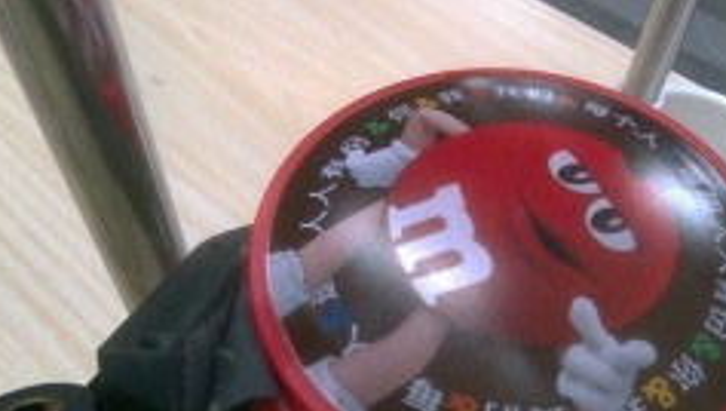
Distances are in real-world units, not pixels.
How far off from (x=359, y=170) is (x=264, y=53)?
24.4cm

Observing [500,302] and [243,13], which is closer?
[500,302]

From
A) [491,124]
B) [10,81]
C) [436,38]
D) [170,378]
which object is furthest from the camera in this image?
[436,38]

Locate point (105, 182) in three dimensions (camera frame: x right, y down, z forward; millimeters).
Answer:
(-39, -4, 108)

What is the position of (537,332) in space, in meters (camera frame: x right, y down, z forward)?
(0.019, 0.014, 0.072)

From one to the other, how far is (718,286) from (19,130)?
27.2 centimetres

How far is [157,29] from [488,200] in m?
0.277

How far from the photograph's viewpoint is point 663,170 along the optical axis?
0.280 ft

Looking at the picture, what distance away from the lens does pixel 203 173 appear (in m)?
0.270

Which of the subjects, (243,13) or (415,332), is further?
(243,13)

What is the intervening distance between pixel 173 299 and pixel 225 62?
0.819 ft

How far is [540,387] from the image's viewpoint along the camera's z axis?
2.67 inches

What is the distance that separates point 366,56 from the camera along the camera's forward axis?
1.053 ft

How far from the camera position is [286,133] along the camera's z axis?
28.6 centimetres

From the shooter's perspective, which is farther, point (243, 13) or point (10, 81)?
point (243, 13)

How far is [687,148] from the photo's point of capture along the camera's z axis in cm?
8.8

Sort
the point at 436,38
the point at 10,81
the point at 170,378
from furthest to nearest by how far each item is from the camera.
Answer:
the point at 436,38 → the point at 10,81 → the point at 170,378

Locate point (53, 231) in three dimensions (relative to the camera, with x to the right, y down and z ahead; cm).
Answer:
(-10.9, 0.9, 24.9)

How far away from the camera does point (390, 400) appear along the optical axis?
0.068m

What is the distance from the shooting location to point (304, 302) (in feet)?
0.251

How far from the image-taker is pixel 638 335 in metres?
0.071

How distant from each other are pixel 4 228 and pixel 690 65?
139.3cm
